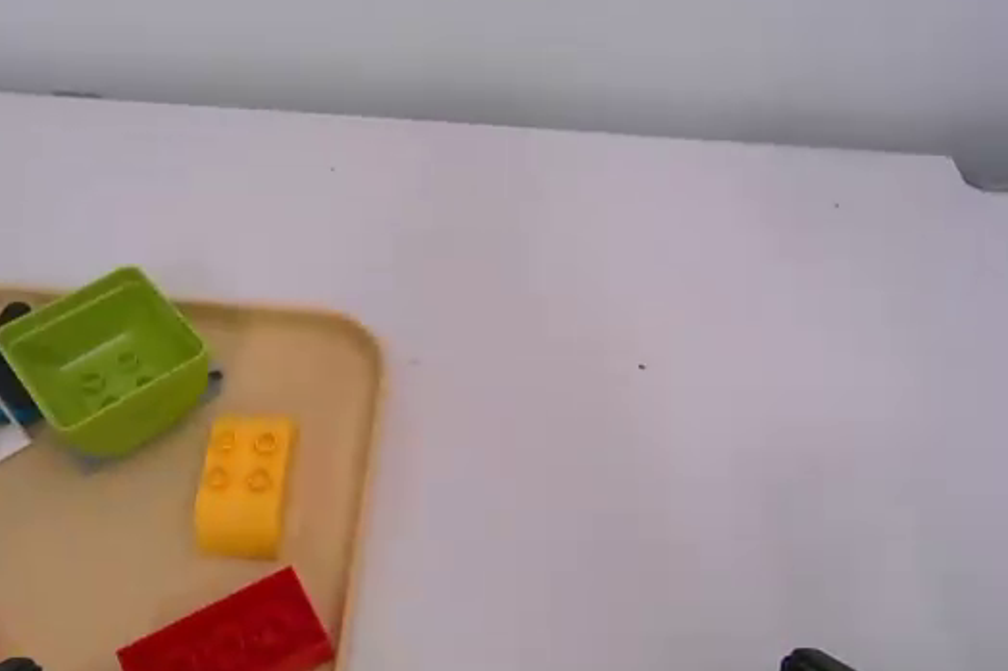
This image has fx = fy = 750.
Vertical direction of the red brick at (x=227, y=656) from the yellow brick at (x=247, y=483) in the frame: down
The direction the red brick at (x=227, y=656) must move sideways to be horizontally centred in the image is right.
